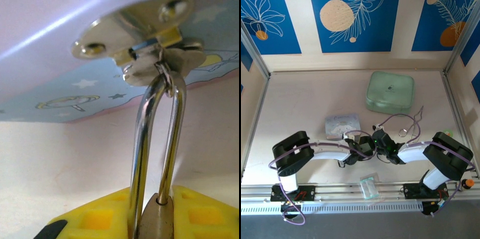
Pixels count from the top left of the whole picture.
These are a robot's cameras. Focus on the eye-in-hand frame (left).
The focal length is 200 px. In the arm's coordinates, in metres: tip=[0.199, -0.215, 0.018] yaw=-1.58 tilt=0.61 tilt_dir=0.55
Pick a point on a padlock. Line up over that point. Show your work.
Padlock: at (159, 217)
Where the gripper would land: (152, 197)
Gap right in the image ≈ 0.010 m
Gap up in the image ≈ -0.002 m
Image right, in the arm's axes = (cos(yaw), sin(yaw)) = (cos(-1.58), sin(-1.58)) = (-0.009, -1.000)
Image up, in the arm's axes = (-sin(yaw), cos(yaw)) = (1.000, -0.009)
Move = gap right × image right + gap up × image up = 0.010 × (-0.009, -1.000) + (-0.002) × (1.000, -0.009) = (-0.002, -0.010) m
New position = tip + move = (0.199, -0.215) + (-0.002, -0.010) = (0.197, -0.225) m
Length of the move = √((-0.002)² + (-0.010)²) = 0.010 m
Lined up to begin with (within 0.02 m)? 0.010 < 0.02, so yes
